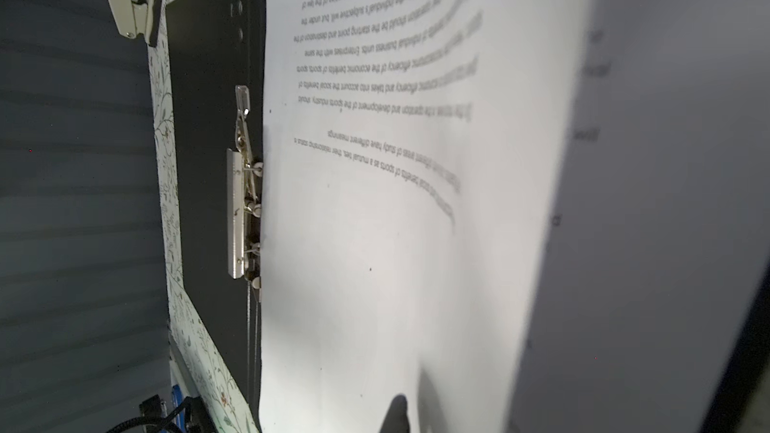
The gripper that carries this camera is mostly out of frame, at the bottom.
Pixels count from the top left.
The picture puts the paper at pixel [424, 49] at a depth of 10 centimetres.
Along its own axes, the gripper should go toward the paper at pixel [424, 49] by 0 centimetres right and 9 centimetres up.
